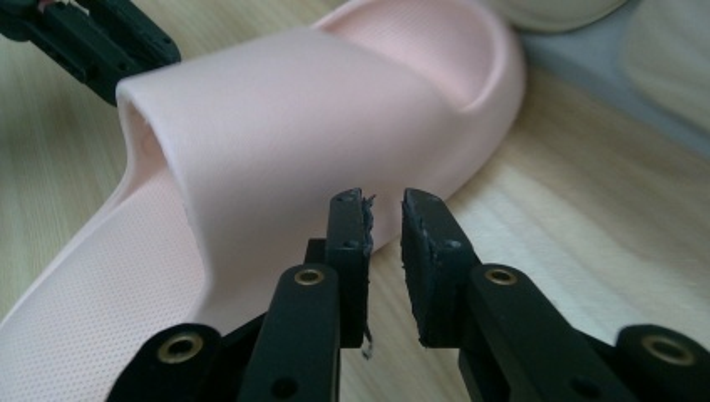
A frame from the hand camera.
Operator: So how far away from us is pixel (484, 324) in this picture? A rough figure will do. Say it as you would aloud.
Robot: sixty-four millimetres
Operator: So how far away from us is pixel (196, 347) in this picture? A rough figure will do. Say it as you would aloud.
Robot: fifty-six millimetres
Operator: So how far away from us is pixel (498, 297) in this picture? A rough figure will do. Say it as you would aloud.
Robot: sixty-five millimetres
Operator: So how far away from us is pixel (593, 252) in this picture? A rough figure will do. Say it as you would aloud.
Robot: one hundred twenty-eight millimetres
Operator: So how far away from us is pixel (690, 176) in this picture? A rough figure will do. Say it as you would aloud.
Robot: one hundred twenty-nine millimetres
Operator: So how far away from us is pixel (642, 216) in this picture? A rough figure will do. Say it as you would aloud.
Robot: one hundred twenty-nine millimetres
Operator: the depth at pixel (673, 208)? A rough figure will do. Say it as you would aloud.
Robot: one hundred twenty-seven millimetres
